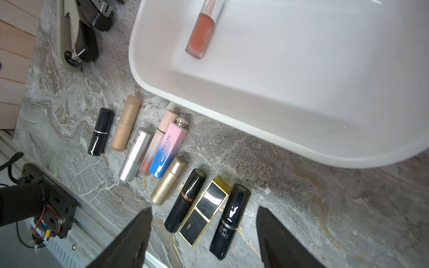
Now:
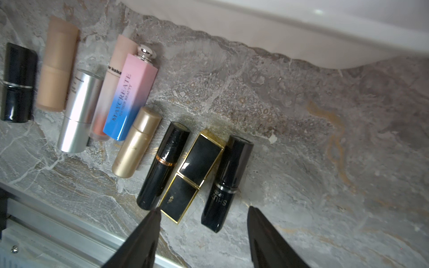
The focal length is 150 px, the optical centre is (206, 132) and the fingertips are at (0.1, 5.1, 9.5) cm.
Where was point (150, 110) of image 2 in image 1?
[180, 159]
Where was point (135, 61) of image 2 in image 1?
[174, 127]
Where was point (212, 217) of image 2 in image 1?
[217, 246]
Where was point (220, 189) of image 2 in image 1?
[224, 225]
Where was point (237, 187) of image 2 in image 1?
[238, 225]
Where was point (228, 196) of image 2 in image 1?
[230, 231]
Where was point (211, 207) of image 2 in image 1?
[217, 238]
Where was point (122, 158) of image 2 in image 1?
[158, 190]
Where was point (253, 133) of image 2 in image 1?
[252, 184]
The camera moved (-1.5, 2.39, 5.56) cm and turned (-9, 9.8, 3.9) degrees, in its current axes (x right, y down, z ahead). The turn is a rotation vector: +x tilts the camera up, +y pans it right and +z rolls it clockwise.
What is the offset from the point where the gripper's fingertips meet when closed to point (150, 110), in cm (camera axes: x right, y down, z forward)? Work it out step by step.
Same point in image 1: (180, 159)
Lens distortion: small, but non-square pixels can throw off triangulation
Depth by eye ≈ 13.5 cm
Right of the camera ≈ -5.0 cm
Down from the camera ≈ -1.8 cm
Offset = (right, down, depth) - fingertips = (-5.0, -1.8, 13.5) - (0.1, 5.1, 9.5) = (-5.1, -6.9, 4.0) cm
Between the fingers? no
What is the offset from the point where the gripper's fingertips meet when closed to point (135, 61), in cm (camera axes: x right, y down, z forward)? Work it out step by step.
Same point in image 1: (174, 127)
Lens distortion: small
Corrected for the turn = (174, 127) rotated by (9, -9.8, -3.9) degrees = (144, 105)
Disparity in y = 105 - 61 = 44 px
Pixels from centre = 105 - 132 = -27 px
Depth = (focal length × move down - pixels from centre × move ahead) / disparity = (150 × 2.39 - (-27) × 5.56) / 44 = (358.5 - (-150.12)) / 44 = 508.62 / 44 = 11.6 cm
Right of the camera ≈ -5.4 cm
Down from the camera ≈ -5.1 cm
Offset = (right, down, depth) - fingertips = (-5.4, -5.1, 11.6) - (0.1, 5.1, 9.5) = (-5.5, -10.2, 2.1) cm
Between the fingers? no
